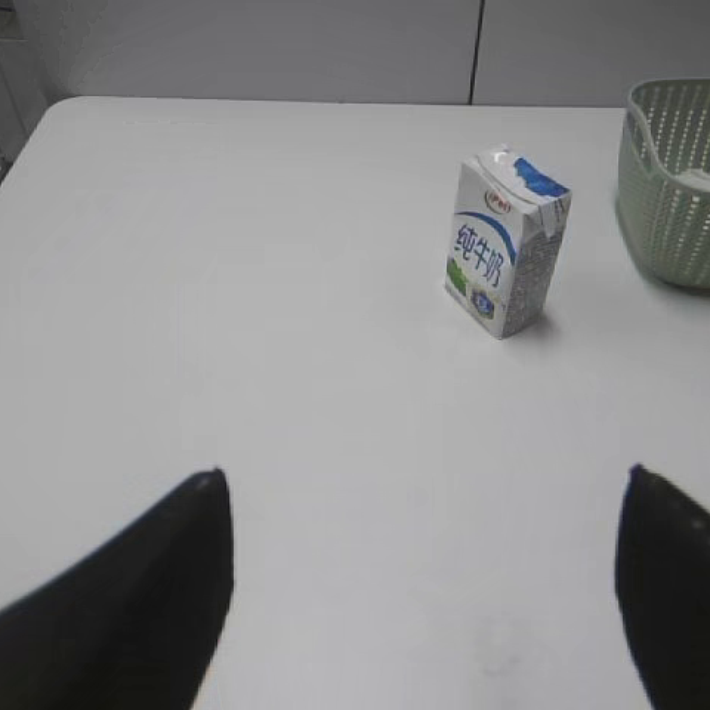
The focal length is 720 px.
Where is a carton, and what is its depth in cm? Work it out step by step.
Pixel: (509, 246)
Opposite edges: (486, 328), (521, 155)
Size in pixels = √((521 − 486)² + (328 − 155)²) = 177 px
True size ≈ 11.5 cm
Depth = focal length × true size / size in pixels = 720 × 11.5 / 177 = 46.8 cm
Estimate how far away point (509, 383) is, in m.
0.459
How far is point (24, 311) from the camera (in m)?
0.481
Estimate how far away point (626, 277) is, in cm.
54.2
